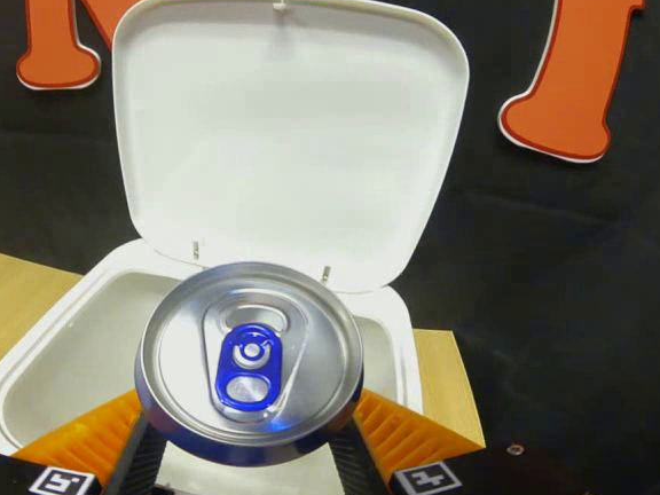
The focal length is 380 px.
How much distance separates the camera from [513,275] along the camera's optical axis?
0.473 m

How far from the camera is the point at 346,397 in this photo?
3.75 inches

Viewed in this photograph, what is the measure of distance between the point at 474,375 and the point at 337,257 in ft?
1.680

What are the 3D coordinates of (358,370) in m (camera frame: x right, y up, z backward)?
(0.010, -0.040, -0.100)

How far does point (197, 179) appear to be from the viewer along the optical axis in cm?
19.6

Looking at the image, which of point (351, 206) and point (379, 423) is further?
point (351, 206)

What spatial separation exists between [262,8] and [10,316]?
615 millimetres

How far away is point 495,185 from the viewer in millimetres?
366

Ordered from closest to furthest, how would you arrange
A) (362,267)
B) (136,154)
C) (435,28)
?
1. (435,28)
2. (136,154)
3. (362,267)

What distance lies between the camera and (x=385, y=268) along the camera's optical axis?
223 mm

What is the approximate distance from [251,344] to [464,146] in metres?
0.317

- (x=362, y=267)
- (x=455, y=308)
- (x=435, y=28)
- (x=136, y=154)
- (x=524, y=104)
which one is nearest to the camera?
(x=435, y=28)

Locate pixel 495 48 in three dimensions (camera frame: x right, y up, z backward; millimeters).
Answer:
(160, 188, -256)

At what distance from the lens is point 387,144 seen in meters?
0.179

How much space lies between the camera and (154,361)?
0.285 feet

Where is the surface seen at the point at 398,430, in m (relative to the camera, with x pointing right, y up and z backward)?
(0.026, -0.068, -0.107)

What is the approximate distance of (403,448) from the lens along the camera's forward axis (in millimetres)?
96

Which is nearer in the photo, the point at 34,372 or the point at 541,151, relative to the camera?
the point at 34,372

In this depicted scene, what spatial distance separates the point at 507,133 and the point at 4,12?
536 mm

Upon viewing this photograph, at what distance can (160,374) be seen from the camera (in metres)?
0.086

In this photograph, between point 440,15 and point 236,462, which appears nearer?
point 236,462

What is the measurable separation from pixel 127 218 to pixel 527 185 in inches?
18.99

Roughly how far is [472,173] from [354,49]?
0.813 ft
